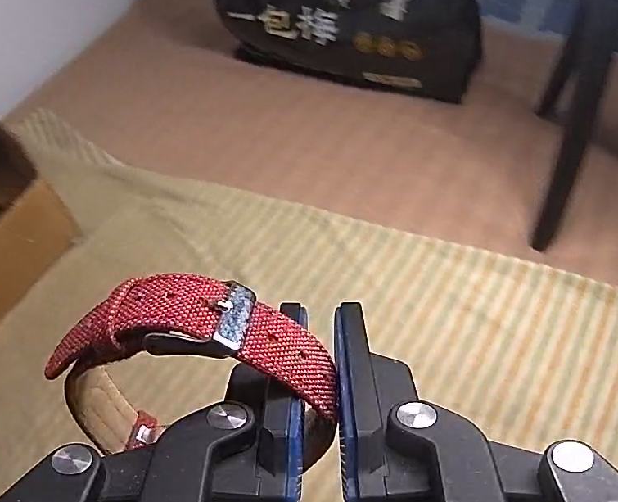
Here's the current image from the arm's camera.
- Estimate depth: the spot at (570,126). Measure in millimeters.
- 248 mm
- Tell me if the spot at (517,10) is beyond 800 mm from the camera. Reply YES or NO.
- NO
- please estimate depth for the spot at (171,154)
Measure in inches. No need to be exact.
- 15 in
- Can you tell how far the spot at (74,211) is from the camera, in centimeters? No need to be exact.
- 36 cm
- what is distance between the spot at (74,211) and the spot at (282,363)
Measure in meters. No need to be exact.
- 0.33 m
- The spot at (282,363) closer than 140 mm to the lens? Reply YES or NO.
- YES
